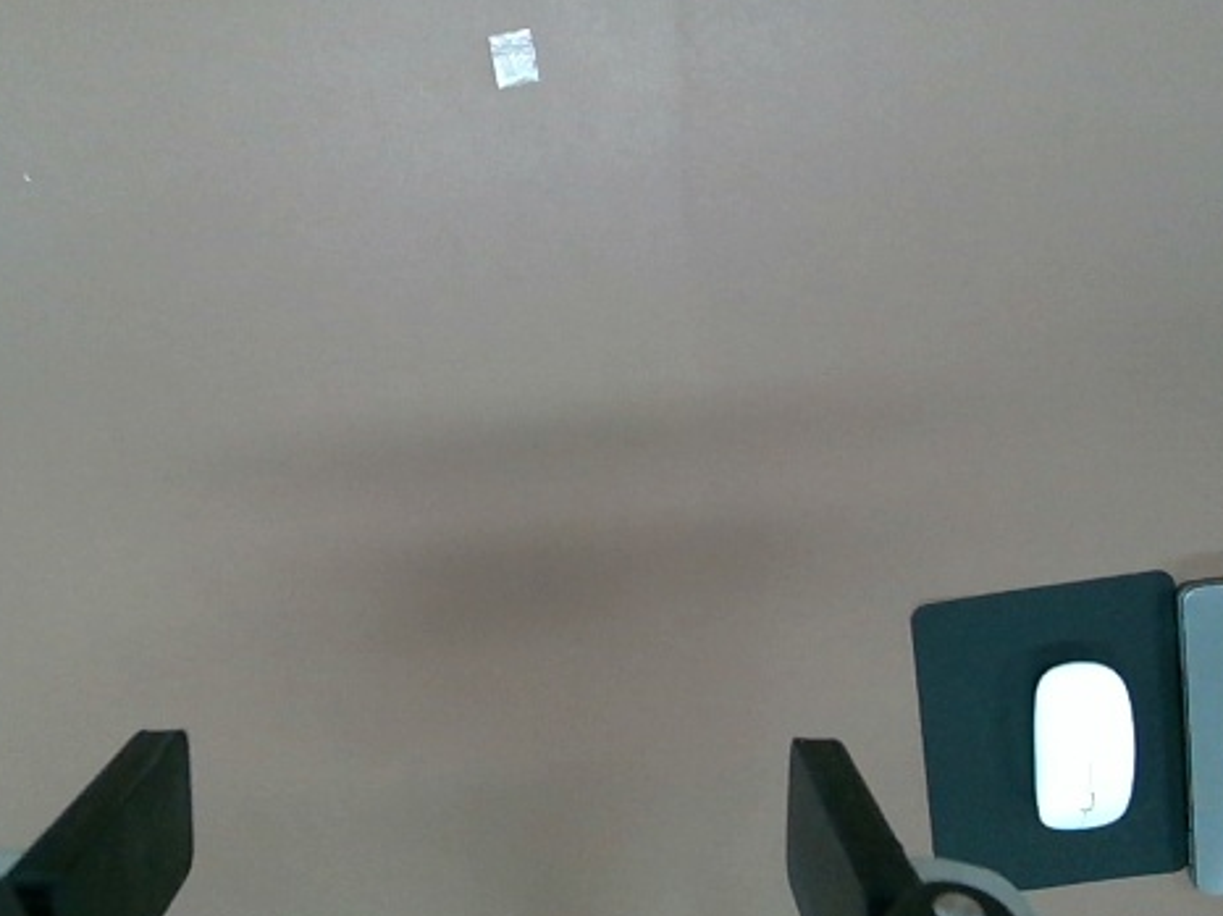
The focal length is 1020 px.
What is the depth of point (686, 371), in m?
0.606
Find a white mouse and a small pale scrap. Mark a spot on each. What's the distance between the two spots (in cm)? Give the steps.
White mouse: pixel (1082, 704), depth ≈ 62.2 cm
Small pale scrap: pixel (510, 48), depth ≈ 57.7 cm
Offset in the image plane ≈ 52.3 cm
Depth offset = 62.2 − 57.7 = 4.5 cm
Straight-line distance = √(offset in the image plane² + depth offset²) = √(52.3² + 4.5²) = 52.5 cm
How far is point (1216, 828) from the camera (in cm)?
64.4
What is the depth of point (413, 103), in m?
0.583
